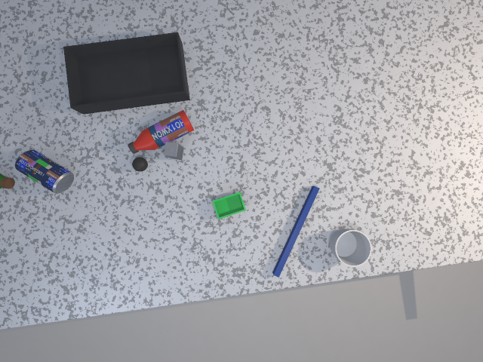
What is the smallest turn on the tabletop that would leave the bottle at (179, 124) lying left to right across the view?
27 deg

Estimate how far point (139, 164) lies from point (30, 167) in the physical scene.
264 mm

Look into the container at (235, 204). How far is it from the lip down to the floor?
26 mm

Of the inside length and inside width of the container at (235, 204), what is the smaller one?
43 mm

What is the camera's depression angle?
87 deg

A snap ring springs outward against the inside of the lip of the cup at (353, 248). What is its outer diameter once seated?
86 mm

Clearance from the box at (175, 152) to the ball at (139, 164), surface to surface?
60 mm

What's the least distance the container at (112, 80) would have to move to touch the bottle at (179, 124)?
37 mm

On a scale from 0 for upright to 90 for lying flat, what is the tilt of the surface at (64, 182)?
1 deg

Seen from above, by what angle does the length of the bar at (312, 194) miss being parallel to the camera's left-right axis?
65 deg

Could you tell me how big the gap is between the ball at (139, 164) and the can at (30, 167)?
159 mm

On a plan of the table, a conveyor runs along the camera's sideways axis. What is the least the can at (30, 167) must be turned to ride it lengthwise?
31 deg

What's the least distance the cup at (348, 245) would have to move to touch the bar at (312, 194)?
85 mm

